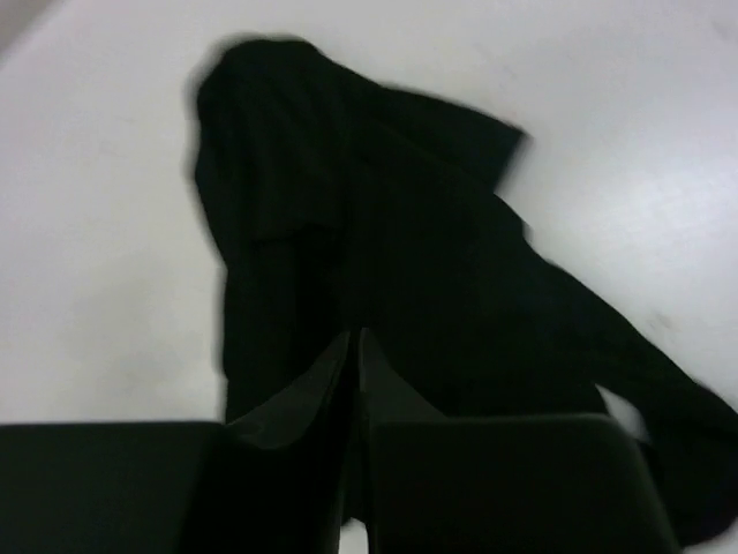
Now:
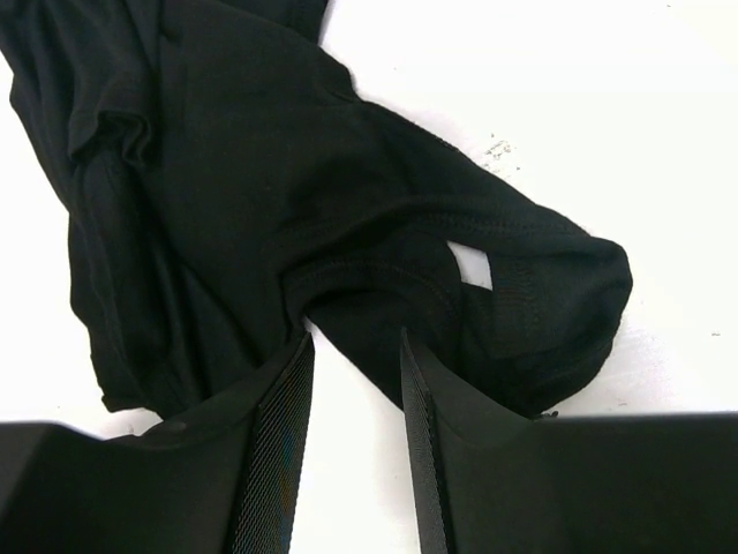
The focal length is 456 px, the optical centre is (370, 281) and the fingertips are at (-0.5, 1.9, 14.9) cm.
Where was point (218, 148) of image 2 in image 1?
[409, 272]
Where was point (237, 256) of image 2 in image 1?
[412, 368]
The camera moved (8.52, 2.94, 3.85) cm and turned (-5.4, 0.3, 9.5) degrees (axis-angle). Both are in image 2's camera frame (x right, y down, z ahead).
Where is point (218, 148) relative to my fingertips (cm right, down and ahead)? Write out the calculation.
Match in image 1: (409, 272)
Lens distortion: small
Corrected for the turn = (409, 272) rotated by (5.4, -0.3, -9.5) degrees = (401, 223)
Parallax in x = 401 - 218 = 183 px
Pixels from centre = 401 - 370 = 31 px
Depth = (focal length * move right - pixels from centre * move ahead) / parallax = (456 * 8.52 - 31 * 3.85) / 183 = (3885.12 - 119.35) / 183 = 3765.77 / 183 = 20.6 cm
Right of the camera = (x - centre x) * depth / focal length = (218 - 370) * 20.6 / 456 = -6.9 cm
Down from the camera = (y - centre y) * depth / focal length = (148 - 281) * 20.6 / 456 = -6.0 cm
Offset = (right, down, depth) - fingertips = (-6.9, -6.0, 20.6) - (-0.5, 1.9, 14.9) = (-6.4, -7.9, 5.7) cm
Between the fingers? no
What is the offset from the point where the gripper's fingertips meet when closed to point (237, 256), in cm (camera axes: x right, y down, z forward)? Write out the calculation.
Match in image 1: (412, 368)
Lens distortion: small
Corrected for the turn = (412, 368) rotated by (5.4, -0.3, -9.5) degrees = (419, 316)
Parallax in x = 419 - 237 = 182 px
Pixels from centre = 419 - 370 = 49 px
Depth = (focal length * move right - pixels from centre * move ahead) / parallax = (456 * 8.52 - 49 * 3.85) / 182 = (3885.12 - 188.65) / 182 = 3696.47 / 182 = 20.3 cm
Right of the camera = (x - centre x) * depth / focal length = (237 - 370) * 20.3 / 456 = -5.9 cm
Down from the camera = (y - centre y) * depth / focal length = (256 - 281) * 20.3 / 456 = -1.1 cm
Offset = (right, down, depth) - fingertips = (-5.9, -1.1, 20.3) - (-0.5, 1.9, 14.9) = (-5.4, -3.0, 5.4) cm
Between the fingers? no
